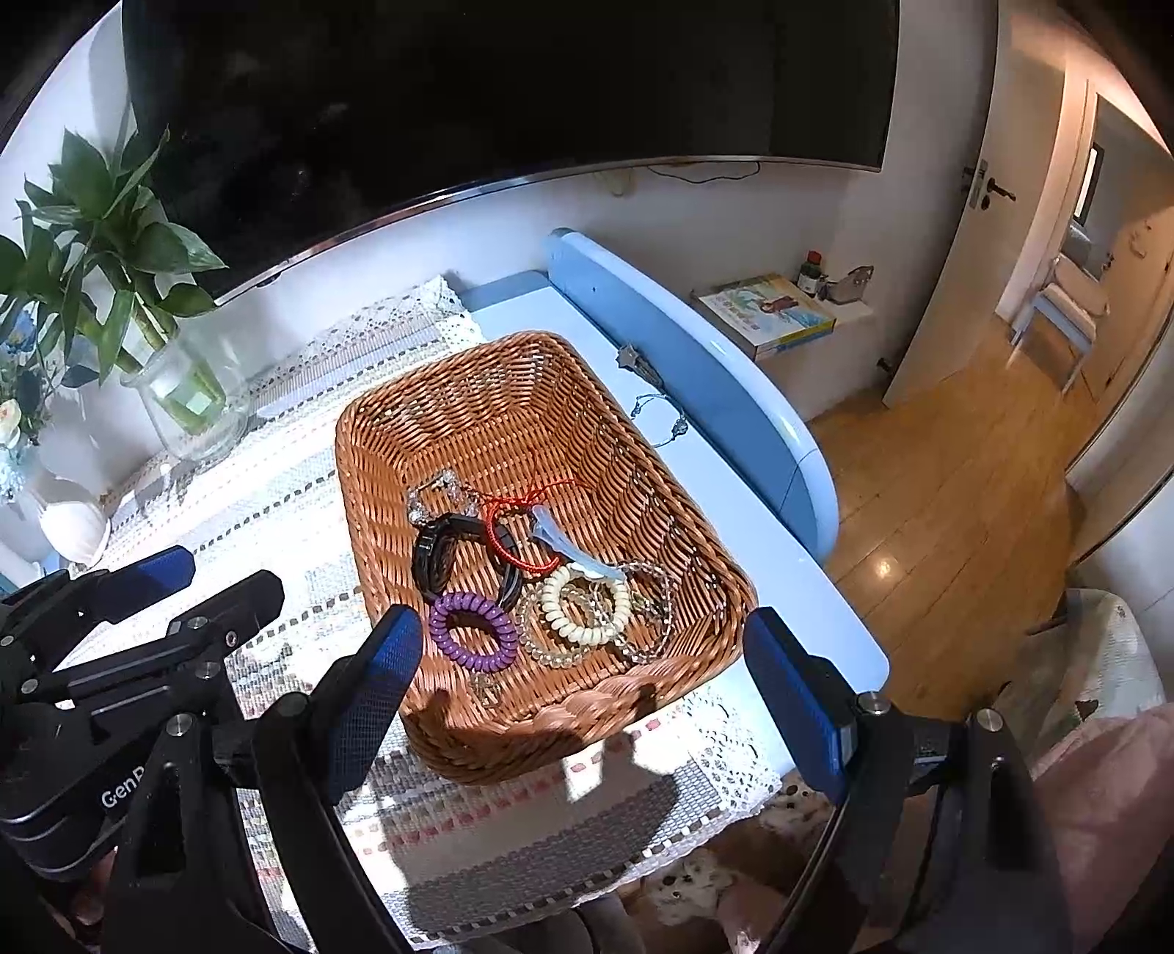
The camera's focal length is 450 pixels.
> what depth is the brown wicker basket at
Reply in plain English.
That's 0.376 m.
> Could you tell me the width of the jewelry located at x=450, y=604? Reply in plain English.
0.054 m wide.
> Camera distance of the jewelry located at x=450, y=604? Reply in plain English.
It's 0.238 m away.
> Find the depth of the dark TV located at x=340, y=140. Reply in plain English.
0.240 m from the camera.
